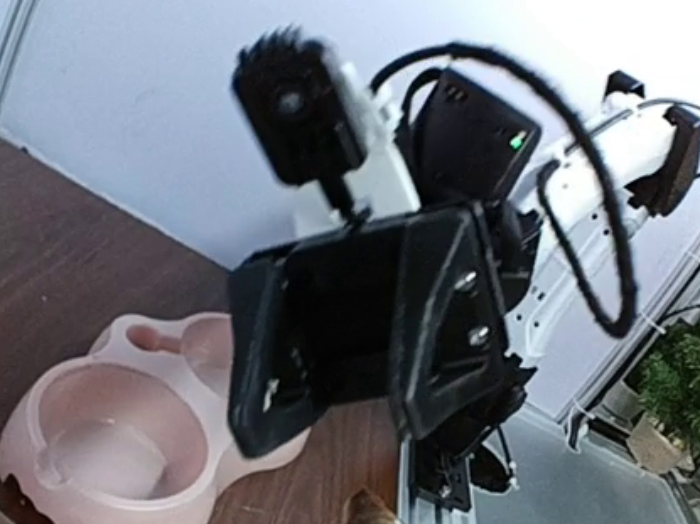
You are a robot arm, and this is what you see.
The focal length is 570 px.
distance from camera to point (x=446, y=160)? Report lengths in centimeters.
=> Depth: 27.3 centimeters.
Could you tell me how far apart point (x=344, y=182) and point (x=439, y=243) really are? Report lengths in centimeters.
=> I get 4.7 centimeters.
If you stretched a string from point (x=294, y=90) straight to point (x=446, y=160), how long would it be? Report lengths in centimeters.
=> It's about 11.1 centimeters.
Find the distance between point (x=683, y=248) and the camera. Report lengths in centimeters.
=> Roughly 70.6 centimeters from the viewpoint.
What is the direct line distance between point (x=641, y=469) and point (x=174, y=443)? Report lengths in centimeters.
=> It comes to 77.6 centimeters.
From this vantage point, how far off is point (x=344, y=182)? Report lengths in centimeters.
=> 21.0 centimeters.
